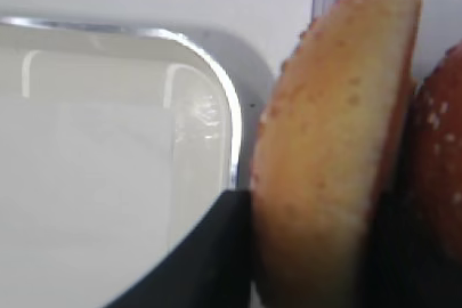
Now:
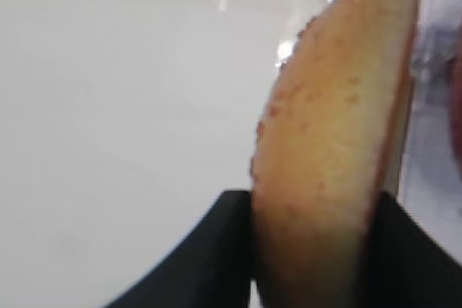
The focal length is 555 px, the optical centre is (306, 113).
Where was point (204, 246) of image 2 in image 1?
on the gripper
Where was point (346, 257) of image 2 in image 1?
on the gripper
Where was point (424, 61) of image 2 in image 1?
hidden
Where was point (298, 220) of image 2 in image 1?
moved
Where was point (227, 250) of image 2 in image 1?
on the gripper
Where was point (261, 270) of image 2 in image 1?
on the gripper
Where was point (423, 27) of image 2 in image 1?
hidden
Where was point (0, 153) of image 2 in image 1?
out of view
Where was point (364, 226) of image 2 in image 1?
on the gripper
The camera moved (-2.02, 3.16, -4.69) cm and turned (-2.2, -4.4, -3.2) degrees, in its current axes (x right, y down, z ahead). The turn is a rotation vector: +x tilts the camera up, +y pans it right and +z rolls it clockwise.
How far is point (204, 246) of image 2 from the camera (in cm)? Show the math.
Match in image 1: it moves with the camera, so can't triangulate
Estimated depth: about 9.2 cm
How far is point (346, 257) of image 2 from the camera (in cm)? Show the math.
Match in image 1: it moves with the camera, so can't triangulate
Estimated depth: about 9.5 cm
